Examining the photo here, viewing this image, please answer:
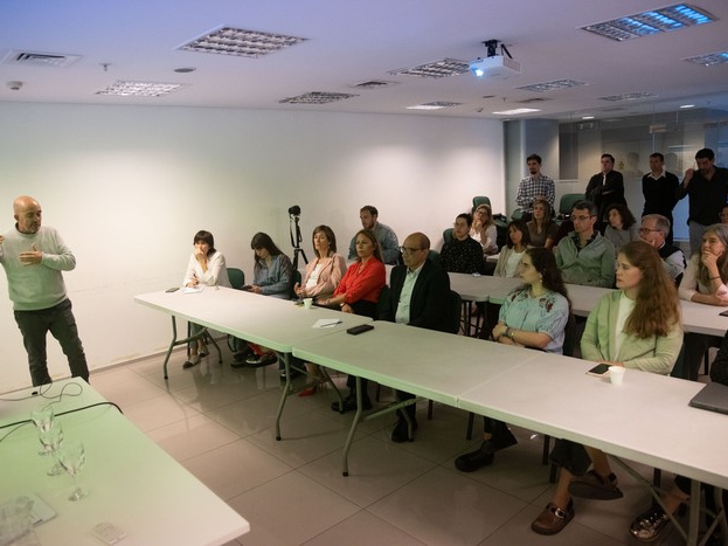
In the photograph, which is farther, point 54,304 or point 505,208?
point 505,208

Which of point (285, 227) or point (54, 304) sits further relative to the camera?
point (285, 227)

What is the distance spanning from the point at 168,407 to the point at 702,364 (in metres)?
4.52

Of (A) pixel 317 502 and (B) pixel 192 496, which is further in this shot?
(A) pixel 317 502

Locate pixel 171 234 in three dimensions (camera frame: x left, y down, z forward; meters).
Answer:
(2.11, -0.42, 5.85)

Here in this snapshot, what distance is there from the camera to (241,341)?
17.8 feet

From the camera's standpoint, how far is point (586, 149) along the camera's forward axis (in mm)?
10090

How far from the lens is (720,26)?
3.66 m

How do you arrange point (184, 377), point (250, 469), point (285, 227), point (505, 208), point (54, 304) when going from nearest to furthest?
point (250, 469), point (54, 304), point (184, 377), point (285, 227), point (505, 208)

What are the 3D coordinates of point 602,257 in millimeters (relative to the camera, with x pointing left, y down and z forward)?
(-1995, -127, 4521)

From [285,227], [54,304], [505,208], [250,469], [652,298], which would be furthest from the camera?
[505,208]

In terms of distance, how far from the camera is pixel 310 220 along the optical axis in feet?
23.3

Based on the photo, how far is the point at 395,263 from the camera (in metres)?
6.75

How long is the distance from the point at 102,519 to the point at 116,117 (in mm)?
4725

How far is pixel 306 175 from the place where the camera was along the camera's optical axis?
276 inches

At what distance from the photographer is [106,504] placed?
1.73 metres

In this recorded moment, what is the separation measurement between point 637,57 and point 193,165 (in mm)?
4510

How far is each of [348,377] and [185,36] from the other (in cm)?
291

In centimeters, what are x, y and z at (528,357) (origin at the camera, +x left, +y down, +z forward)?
(-83, 42, 272)

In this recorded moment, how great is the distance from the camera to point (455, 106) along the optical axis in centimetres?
767

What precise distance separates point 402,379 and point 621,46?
3283 millimetres

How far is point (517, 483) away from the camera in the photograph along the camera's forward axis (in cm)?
300

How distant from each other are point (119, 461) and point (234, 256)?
178 inches
